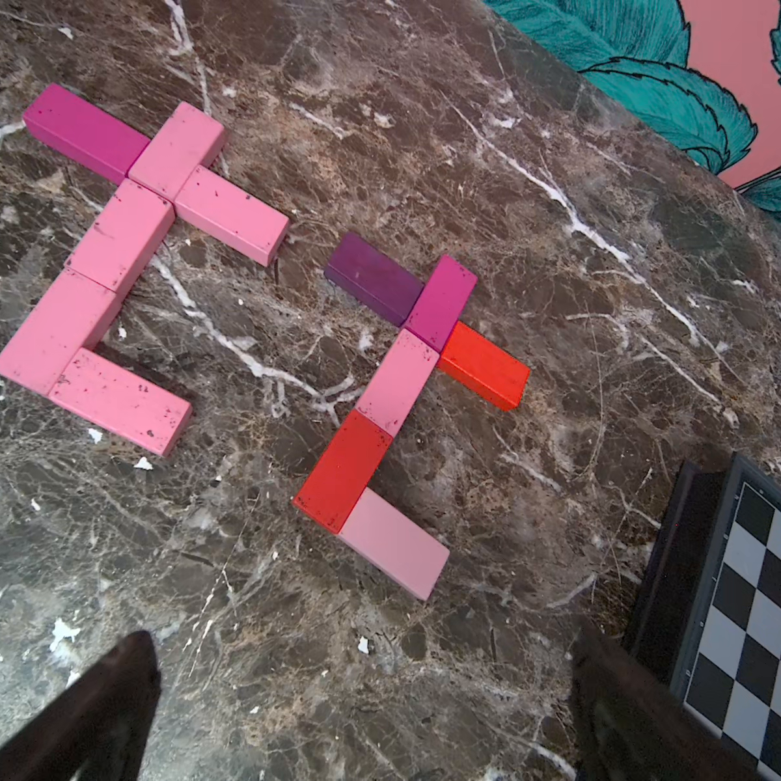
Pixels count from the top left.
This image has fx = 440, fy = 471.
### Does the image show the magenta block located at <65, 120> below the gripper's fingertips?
nope

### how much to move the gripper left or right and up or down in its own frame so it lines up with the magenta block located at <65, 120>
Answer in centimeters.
left 17.1 centimeters; up 11.0 centimeters

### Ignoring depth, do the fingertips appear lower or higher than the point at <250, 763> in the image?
higher

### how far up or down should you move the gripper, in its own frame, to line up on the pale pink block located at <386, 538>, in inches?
down 3.4 inches

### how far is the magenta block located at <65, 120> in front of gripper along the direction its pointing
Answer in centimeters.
22.5 centimeters

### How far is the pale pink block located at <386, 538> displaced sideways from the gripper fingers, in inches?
right 0.5 inches

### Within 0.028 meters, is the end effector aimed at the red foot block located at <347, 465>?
nope

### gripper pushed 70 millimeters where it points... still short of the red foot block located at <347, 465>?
yep

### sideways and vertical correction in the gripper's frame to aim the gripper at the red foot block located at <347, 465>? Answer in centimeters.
left 1.0 centimeters; down 5.3 centimeters

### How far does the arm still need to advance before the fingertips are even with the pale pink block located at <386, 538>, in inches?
4.9 inches

